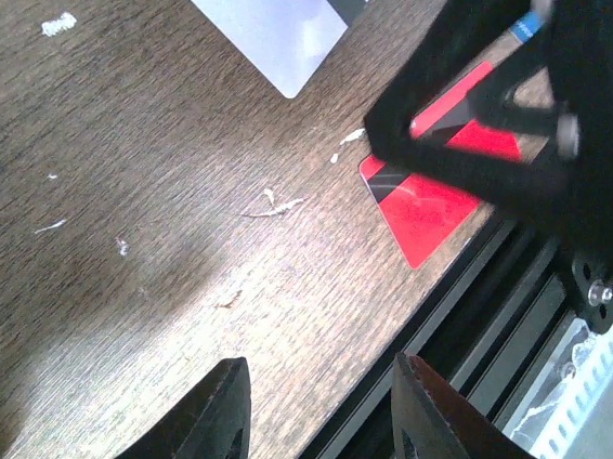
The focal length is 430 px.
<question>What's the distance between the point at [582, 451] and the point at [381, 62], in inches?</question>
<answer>11.2 in</answer>
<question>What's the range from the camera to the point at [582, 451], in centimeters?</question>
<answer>27.2 cm</answer>
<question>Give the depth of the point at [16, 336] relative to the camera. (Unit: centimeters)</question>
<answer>11.4 cm</answer>
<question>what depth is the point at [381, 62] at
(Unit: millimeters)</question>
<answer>160 mm</answer>
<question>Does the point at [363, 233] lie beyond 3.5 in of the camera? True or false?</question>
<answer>true</answer>
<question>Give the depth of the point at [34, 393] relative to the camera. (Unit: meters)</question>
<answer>0.118 m</answer>
